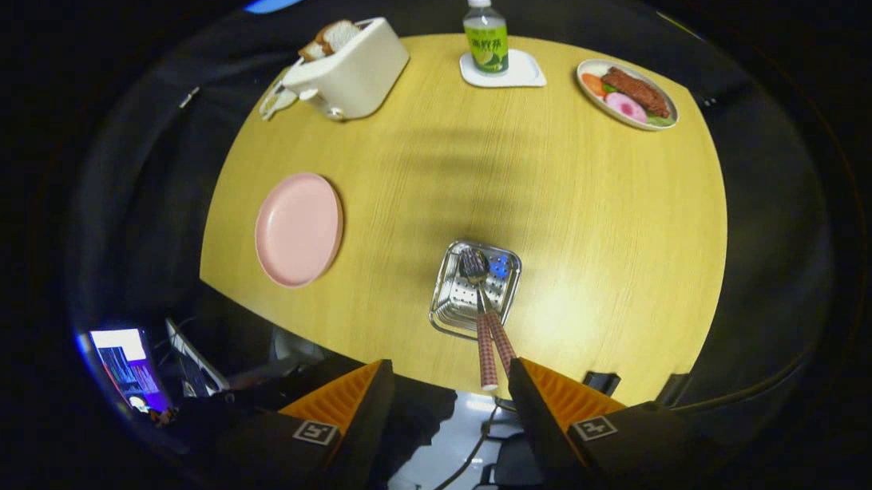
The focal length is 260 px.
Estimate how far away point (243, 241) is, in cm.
43.4
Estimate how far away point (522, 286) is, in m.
0.327
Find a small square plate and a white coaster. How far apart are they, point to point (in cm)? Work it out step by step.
Small square plate: pixel (454, 298), depth: about 32.1 cm
White coaster: pixel (525, 75), depth: about 31.8 cm
Gap across the image: about 44.1 cm
Depth gap = 32.1 - 31.8 = 0.3 cm
Straight-line distance = sqrt(gap across the image^2 + depth gap^2) = sqrt(44.1^2 + 0.3^2) = 44.1 cm
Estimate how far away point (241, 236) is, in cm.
43.5
